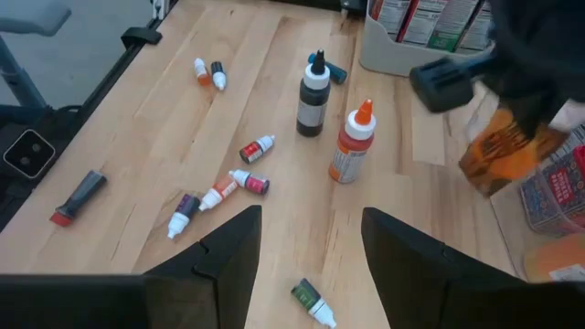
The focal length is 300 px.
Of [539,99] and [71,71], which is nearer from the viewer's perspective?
[539,99]

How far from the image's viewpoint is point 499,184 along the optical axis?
31.1 centimetres

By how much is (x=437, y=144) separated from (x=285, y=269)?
0.842 ft

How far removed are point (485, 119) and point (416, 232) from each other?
16.78 inches

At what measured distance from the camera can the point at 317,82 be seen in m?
0.316

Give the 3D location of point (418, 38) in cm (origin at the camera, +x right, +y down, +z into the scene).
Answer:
(18.4, -18.3, 42.4)

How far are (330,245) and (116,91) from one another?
360mm

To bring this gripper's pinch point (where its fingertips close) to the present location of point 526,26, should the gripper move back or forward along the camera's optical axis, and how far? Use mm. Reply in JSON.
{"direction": "forward", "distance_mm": 85}

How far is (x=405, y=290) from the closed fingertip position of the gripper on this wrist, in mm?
41

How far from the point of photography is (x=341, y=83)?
44.3 centimetres

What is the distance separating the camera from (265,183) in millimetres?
329

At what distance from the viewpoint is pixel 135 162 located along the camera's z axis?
0.357m

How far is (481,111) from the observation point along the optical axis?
427mm

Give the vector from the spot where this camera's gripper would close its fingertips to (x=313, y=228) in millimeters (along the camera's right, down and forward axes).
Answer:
(14, 50, 213)

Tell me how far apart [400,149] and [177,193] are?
0.921 feet

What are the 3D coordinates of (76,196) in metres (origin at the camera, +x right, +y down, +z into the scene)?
(-0.227, 0.033, 0.313)

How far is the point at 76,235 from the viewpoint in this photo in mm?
307

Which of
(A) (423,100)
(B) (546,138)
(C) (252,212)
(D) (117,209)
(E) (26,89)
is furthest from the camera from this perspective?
(E) (26,89)

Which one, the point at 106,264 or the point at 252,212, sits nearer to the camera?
the point at 252,212

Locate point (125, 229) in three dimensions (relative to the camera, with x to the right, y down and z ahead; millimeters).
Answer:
(-174, 67, 313)

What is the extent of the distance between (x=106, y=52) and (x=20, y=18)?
1121mm

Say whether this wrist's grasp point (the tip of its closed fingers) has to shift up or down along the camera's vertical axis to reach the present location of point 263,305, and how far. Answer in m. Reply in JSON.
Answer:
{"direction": "down", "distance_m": 0.114}

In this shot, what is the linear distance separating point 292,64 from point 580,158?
36.4 cm

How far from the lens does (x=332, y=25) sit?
0.525m

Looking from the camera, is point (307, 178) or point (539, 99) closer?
point (539, 99)

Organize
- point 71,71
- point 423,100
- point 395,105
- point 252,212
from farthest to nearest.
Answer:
1. point 71,71
2. point 395,105
3. point 423,100
4. point 252,212

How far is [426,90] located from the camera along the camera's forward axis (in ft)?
0.737
